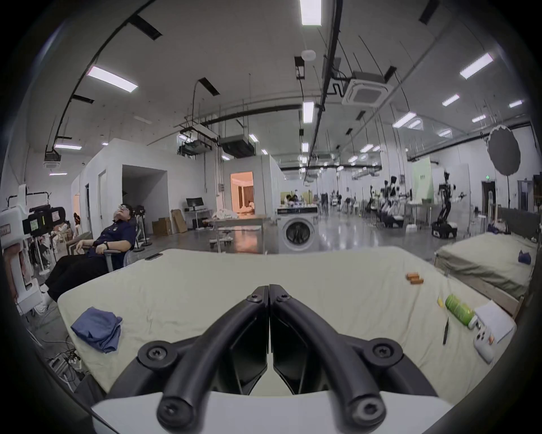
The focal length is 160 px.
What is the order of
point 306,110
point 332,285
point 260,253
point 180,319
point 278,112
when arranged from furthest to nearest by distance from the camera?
point 278,112, point 306,110, point 260,253, point 332,285, point 180,319

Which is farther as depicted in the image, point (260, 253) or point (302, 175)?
point (302, 175)

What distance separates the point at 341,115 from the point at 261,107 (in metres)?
4.161

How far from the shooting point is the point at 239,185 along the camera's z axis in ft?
26.661

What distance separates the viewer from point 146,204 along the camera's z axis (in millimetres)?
5294

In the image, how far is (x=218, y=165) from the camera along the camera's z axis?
7.124 m

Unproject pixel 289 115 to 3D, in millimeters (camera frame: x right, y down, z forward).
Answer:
(945, -5243, 7167)

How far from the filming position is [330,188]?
8.254 m

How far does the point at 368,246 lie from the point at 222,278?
3.005 m

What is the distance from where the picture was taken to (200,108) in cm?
562.3

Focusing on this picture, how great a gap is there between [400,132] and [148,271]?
9.096m

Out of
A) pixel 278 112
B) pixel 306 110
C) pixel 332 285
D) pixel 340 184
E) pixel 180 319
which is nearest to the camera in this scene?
pixel 180 319

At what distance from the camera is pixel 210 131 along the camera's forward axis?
4.717 meters

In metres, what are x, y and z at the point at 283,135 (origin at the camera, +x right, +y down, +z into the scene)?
(0.730, -4.931, 8.824)

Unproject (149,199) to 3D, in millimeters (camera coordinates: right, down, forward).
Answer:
(-4876, -738, 5237)

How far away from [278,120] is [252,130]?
68.60 inches

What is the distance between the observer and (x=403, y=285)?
51.1cm

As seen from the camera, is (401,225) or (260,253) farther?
(401,225)

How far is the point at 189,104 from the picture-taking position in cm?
515.1

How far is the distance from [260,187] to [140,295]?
276.63 inches

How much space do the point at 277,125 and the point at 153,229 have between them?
835.0 cm

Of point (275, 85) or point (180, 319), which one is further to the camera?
point (275, 85)

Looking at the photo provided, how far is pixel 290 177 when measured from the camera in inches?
345.52
